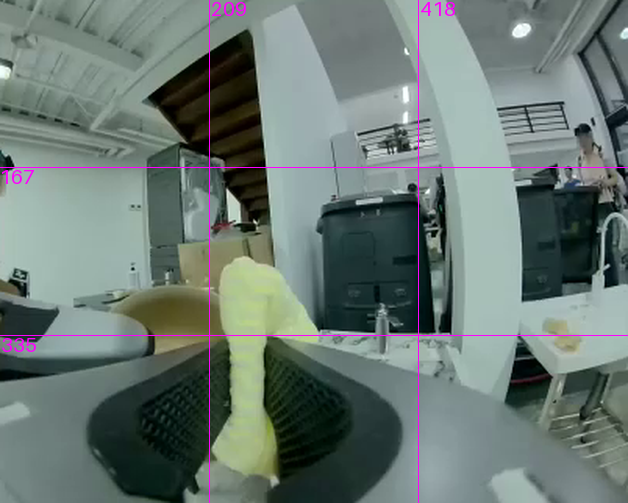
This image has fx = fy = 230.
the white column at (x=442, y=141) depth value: 32.9 inches.
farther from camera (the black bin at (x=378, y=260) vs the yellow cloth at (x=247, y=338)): The black bin.
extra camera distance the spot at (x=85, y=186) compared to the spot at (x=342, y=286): 30.0 inches.
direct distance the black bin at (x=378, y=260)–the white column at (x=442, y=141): 24.2 inches.
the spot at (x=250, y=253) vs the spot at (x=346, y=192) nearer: The spot at (x=250, y=253).
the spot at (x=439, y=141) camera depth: 34.9 inches.
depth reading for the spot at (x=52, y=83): 39.9 inches.
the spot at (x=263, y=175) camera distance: 108.1 inches.
